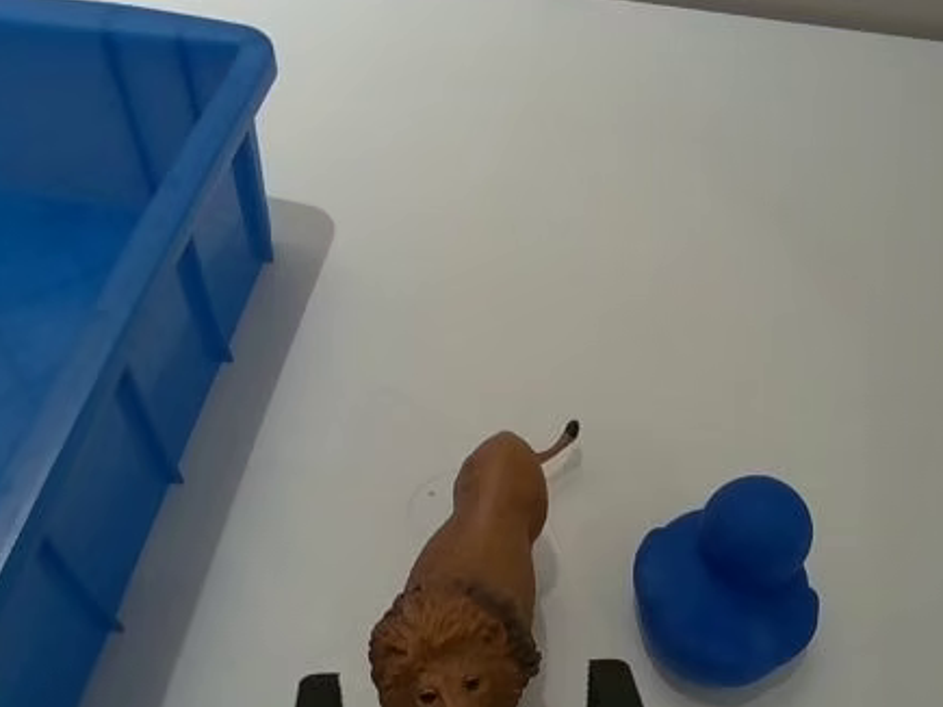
Quick one: the box seen at (237, 61) or the blue doll seen at (733, 584), which is farther out from the camera? The box.
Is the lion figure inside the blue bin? No, the lion figure is outside the bin, on the white surface.
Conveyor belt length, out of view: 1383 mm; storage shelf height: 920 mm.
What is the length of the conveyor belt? The conveyor belt is 1383 mm long.
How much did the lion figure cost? The photo can't show what the lion figure cost.
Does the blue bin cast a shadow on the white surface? Yes, there is a soft grey shadow along the bin's right side.
Would the blue doll seen at (733, 584) go between two walls 0.089m apart? (Y/N) Y.
